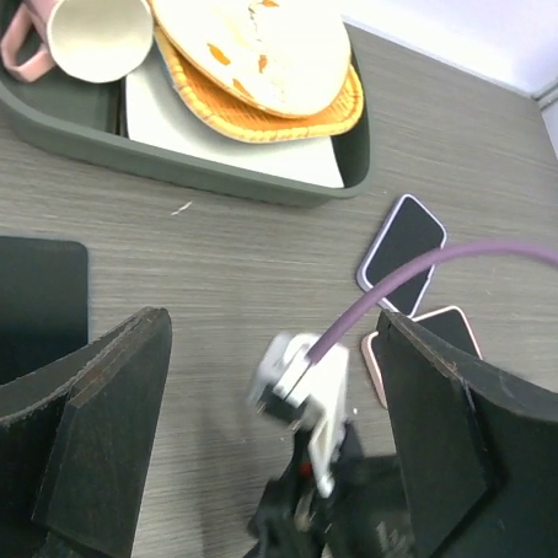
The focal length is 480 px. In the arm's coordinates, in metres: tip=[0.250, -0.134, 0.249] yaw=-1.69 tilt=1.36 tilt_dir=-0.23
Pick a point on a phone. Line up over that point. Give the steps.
Phone: pixel (32, 309)
Going straight down, the gripper lands at: (115, 423)
Offset right in the picture: about -0.068 m
Offset up in the picture: about 0.069 m
Picture right, in the arm's axes = (cos(yaw), sin(yaw)) = (cos(-1.69), sin(-1.69)) = (-0.119, -0.993)
Picture up, in the arm's axes = (-sin(yaw), cos(yaw)) = (0.993, -0.119)
Move = offset right * picture right + offset up * picture up = -0.068 * (-0.119, -0.993) + 0.069 * (0.993, -0.119) = (0.077, 0.059) m
Goal = tip + move = (0.250, -0.134) + (0.077, 0.059) = (0.327, -0.075) m
Distance to move = sqrt(0.077^2 + 0.059^2) = 0.097 m
Already lined up (within 0.02 m)? 0.097 >= 0.02, so no
